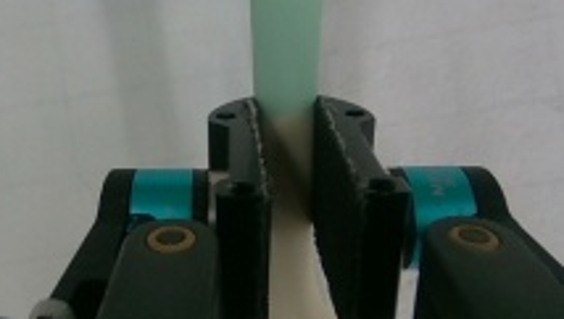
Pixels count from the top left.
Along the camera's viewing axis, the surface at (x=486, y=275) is 3 inches out.
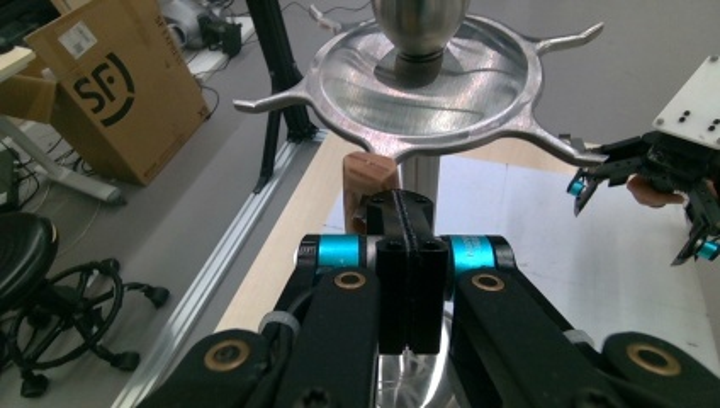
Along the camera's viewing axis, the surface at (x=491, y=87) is 5 inches out.
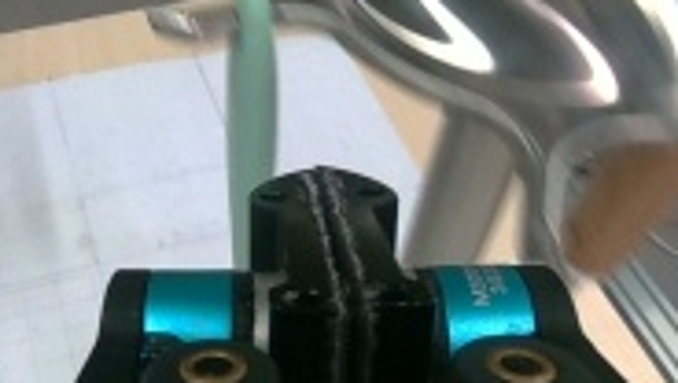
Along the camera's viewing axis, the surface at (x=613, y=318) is 23 inches out.
